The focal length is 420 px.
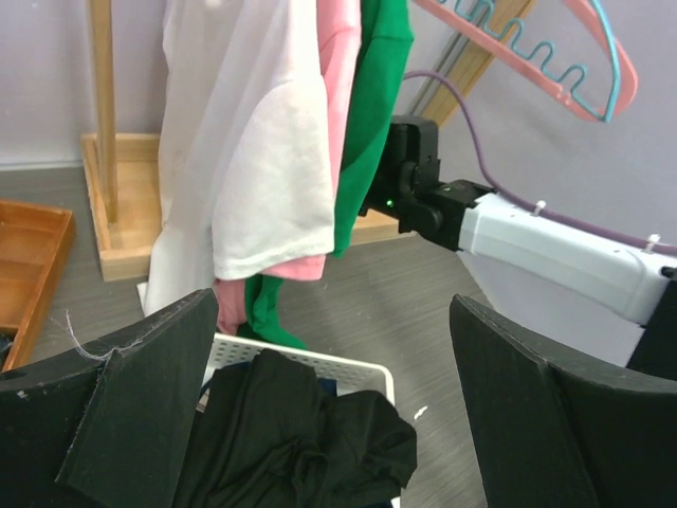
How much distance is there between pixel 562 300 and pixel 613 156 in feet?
0.872

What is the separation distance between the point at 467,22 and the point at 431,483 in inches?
25.96

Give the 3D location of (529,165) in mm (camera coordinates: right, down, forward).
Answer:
(357, -169, 771)

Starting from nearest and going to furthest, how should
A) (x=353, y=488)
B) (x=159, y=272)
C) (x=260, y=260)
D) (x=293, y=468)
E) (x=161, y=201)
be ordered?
(x=260, y=260)
(x=293, y=468)
(x=353, y=488)
(x=159, y=272)
(x=161, y=201)

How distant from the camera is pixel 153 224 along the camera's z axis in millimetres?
630

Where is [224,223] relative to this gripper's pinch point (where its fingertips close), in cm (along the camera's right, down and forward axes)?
(-8.2, -4.1, 15.5)

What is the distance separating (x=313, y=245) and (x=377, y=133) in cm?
9.4

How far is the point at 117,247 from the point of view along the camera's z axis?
23.16 inches

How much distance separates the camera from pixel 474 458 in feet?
2.014

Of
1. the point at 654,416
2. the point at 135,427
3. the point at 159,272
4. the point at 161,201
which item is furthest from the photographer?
the point at 161,201

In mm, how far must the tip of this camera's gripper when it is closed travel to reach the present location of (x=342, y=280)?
567

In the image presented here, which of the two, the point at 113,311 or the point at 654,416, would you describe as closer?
the point at 654,416

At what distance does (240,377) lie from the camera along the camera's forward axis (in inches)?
17.51

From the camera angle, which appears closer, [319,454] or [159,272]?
[319,454]

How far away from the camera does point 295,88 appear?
0.242 meters

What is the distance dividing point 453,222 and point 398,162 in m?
0.095

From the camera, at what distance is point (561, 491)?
79 millimetres

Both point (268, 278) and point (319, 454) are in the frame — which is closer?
point (319, 454)

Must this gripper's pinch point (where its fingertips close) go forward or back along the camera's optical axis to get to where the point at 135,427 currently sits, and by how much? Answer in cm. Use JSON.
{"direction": "back", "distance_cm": 5.8}

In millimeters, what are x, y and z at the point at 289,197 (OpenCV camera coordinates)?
(-34, -40, 287)

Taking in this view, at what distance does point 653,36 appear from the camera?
0.592 m

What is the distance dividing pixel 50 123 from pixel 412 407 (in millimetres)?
676

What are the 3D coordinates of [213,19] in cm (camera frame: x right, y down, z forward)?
(-11.7, -21.9, 38.1)

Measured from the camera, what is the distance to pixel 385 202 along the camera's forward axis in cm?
49.4

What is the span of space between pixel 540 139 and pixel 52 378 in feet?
2.712

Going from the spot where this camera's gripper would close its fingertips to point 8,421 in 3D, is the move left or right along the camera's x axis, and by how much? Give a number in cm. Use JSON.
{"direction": "left", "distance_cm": 4.3}

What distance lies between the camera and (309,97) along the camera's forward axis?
242 millimetres
